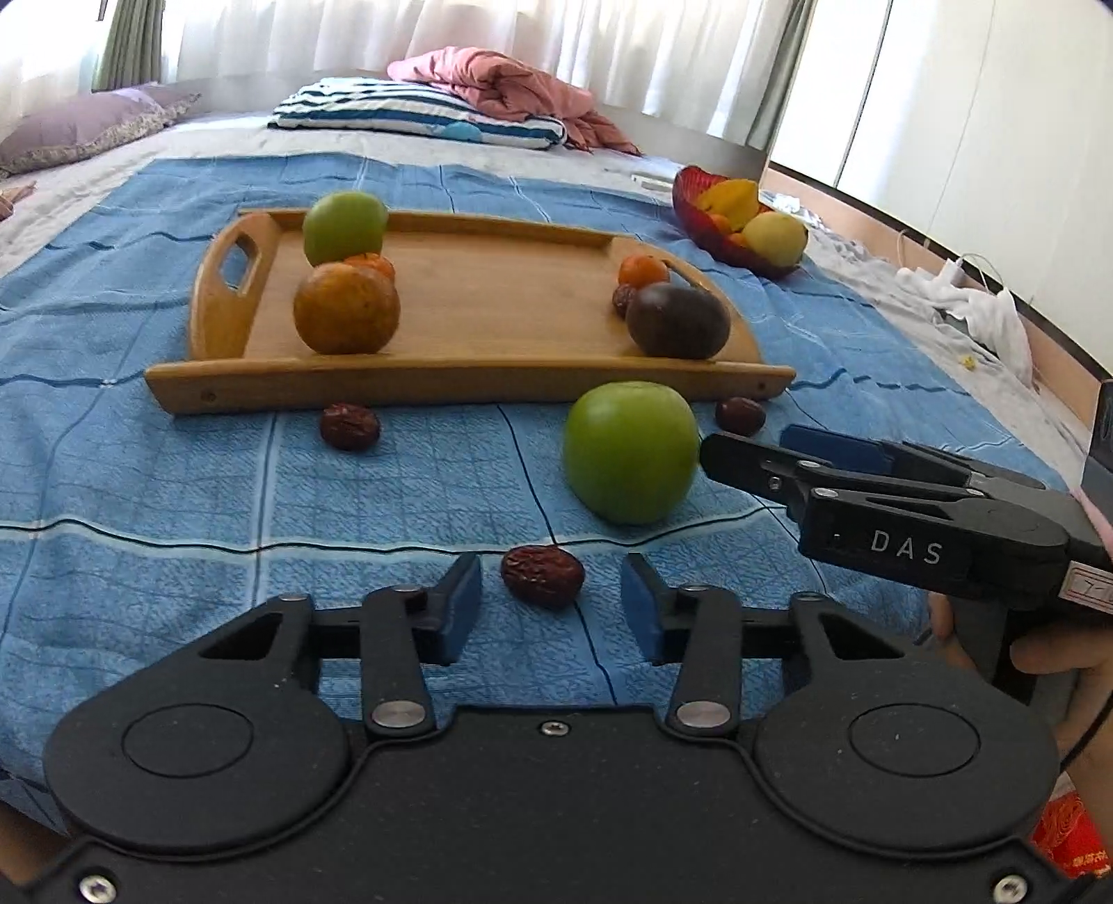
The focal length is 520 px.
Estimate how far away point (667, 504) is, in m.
0.199
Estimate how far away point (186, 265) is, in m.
0.302
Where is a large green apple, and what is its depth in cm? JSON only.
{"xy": [630, 453], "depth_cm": 19.0}
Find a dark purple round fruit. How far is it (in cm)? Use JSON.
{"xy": [677, 320], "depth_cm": 29.0}
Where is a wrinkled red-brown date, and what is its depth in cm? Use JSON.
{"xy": [543, 567], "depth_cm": 16.8}
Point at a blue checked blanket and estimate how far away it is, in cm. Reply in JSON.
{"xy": [140, 473], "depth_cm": 15.9}
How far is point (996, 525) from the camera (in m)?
0.107
